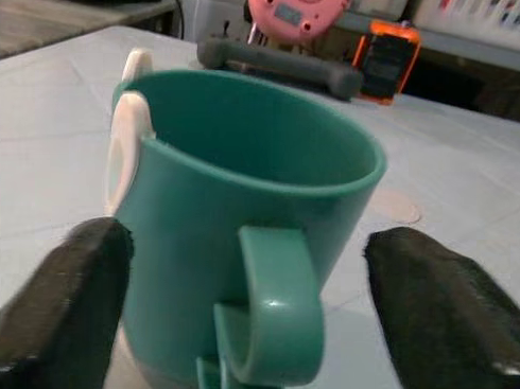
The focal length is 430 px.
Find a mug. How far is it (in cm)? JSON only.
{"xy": [241, 182], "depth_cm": 9.1}
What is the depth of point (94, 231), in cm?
9.2
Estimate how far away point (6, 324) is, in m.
0.060
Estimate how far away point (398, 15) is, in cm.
61.3
